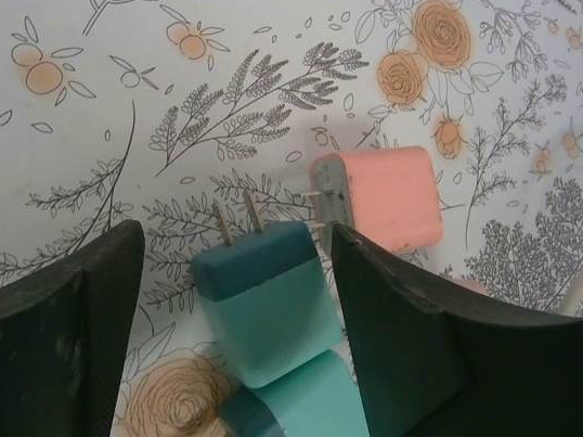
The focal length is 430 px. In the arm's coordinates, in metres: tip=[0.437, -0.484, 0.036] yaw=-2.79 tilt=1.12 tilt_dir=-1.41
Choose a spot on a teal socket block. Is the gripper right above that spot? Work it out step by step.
Teal socket block: at (266, 300)
Going straight down, the gripper lands at: (221, 234)
Offset right in the picture ≈ 0.008 m
Offset up in the picture ≈ -0.023 m
Picture right, in the arm's axes = (cos(yaw), sin(yaw)) = (cos(-2.79), sin(-2.79)) = (-0.939, -0.344)
Picture up, in the arm's axes = (-sin(yaw), cos(yaw)) = (0.344, -0.939)
Move = offset right × picture right + offset up × picture up = 0.008 × (-0.939, -0.344) + (-0.023) × (0.344, -0.939) = (-0.015, 0.019) m
Goal = tip + move = (0.437, -0.484) + (-0.015, 0.019) = (0.422, -0.465) m
Length of the move = √((-0.015)² + 0.019²) = 0.024 m
Lined up (within 0.02 m)? 0.024 ≥ 0.02, so no
